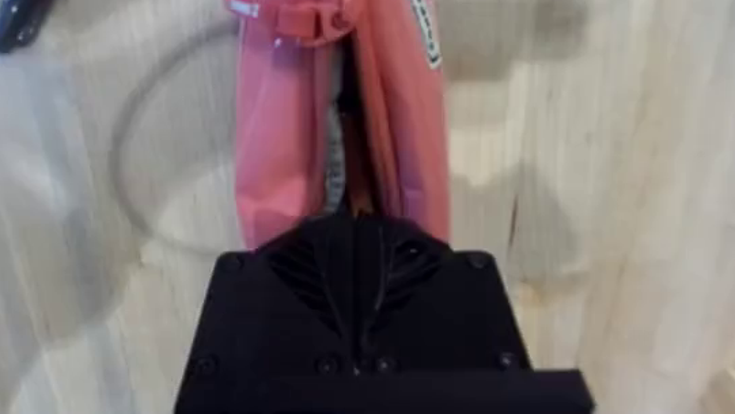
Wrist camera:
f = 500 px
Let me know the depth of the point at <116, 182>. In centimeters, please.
26.2
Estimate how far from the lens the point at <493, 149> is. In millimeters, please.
262
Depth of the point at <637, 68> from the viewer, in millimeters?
249
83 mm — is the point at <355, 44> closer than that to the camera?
no
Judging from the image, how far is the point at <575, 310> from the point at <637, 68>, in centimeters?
14.0
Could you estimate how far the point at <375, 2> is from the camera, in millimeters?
153
